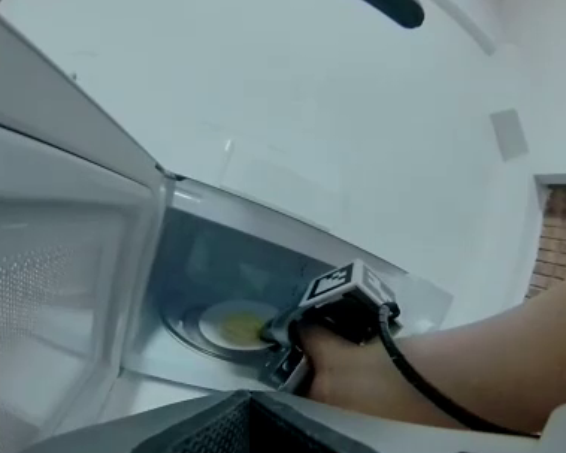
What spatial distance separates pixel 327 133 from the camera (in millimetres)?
634

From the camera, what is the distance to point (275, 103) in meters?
0.596

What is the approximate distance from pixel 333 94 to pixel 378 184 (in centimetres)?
28.7

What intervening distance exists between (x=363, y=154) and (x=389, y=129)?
142mm

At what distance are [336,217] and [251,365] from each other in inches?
17.65

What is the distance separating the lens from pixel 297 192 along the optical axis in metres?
0.594

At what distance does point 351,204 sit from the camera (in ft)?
2.123

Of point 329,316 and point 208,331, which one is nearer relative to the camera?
point 329,316

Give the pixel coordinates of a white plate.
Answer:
[233,328]

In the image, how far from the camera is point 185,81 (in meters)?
0.534

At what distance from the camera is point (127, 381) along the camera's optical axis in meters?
0.181

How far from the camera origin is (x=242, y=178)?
555 mm

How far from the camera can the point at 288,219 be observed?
0.248 meters

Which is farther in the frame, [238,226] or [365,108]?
[365,108]

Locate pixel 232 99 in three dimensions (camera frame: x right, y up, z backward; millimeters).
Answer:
(-121, 335, -565)

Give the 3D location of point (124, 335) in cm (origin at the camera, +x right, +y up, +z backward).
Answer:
(-17.9, -11.8, -19.5)

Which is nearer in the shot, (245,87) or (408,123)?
(245,87)

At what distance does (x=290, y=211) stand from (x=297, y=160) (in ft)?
0.454
